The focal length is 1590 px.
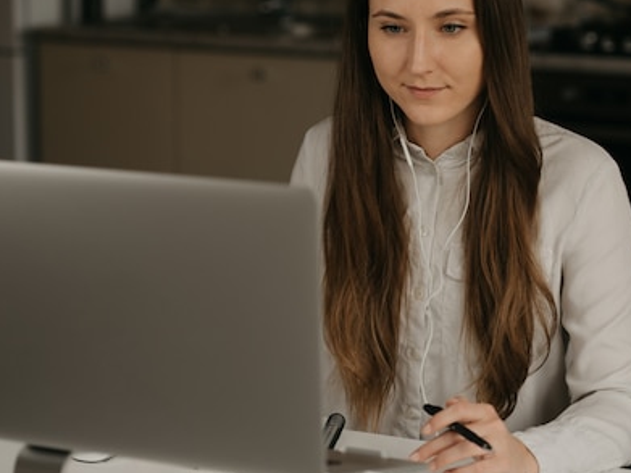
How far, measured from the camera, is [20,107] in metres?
4.79

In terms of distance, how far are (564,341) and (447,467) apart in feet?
1.60

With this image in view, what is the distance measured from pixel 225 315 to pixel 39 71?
3508 millimetres

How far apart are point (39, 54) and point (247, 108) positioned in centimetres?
71

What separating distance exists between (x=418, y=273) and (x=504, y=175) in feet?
0.59

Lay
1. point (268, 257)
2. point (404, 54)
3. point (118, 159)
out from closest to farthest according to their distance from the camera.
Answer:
point (268, 257) → point (404, 54) → point (118, 159)

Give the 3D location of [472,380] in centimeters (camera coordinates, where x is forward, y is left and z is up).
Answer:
(215, -21, -19)

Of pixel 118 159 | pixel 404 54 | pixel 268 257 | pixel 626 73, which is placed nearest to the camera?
pixel 268 257

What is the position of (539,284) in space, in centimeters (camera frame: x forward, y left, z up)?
(207, -29, -6)

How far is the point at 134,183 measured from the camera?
4.66 feet

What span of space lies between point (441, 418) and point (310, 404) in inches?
13.1

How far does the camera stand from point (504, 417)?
2109 mm

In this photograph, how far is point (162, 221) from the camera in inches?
55.8

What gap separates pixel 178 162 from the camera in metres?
4.66

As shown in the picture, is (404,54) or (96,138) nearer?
(404,54)

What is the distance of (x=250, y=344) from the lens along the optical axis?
140 cm

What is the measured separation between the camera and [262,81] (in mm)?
4466

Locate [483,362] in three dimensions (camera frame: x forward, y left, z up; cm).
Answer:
(213, -22, -17)

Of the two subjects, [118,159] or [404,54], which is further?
[118,159]

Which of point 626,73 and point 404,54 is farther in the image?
point 626,73

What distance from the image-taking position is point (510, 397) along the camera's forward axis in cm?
212

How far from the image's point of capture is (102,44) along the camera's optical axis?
4.69 meters

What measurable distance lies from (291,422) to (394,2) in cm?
81
